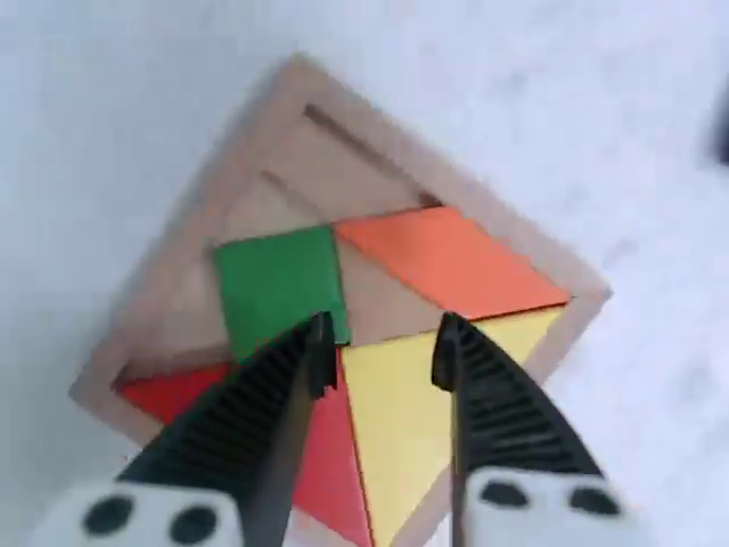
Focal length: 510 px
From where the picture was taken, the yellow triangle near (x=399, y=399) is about 0.154 metres away.
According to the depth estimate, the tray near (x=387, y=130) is 0.150 metres from the camera.
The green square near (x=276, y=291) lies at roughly 0.151 metres from the camera.
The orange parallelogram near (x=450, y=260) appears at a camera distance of 0.151 metres.
